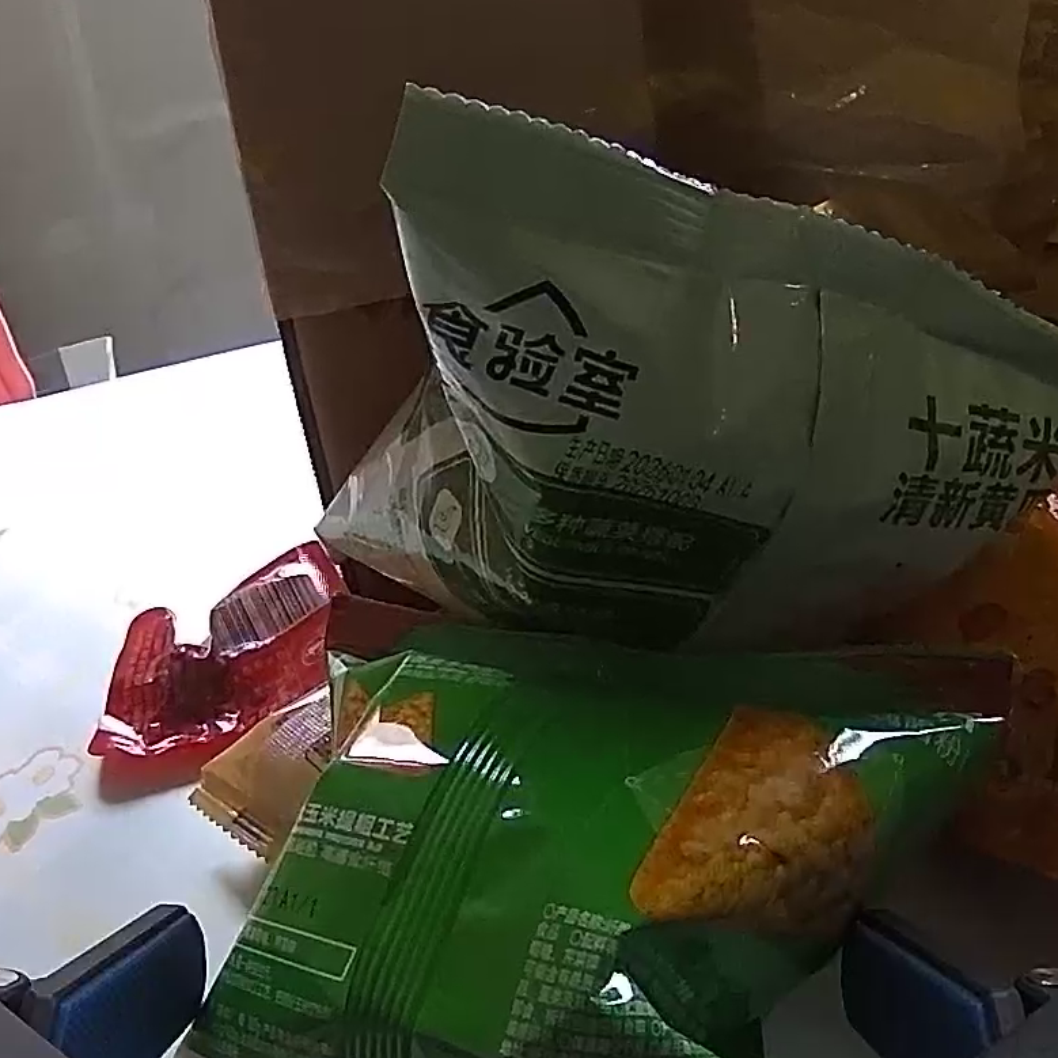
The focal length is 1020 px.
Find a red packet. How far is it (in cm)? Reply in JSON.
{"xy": [178, 701], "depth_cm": 26.7}
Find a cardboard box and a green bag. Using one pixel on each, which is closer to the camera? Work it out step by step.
Cardboard box: pixel (932, 21), depth ≈ 20.2 cm
Green bag: pixel (539, 903), depth ≈ 11.4 cm
Depths: 11.4 < 20.2
Closer: green bag
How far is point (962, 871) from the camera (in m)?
0.20
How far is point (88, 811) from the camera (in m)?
0.24
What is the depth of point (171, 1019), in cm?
12.4
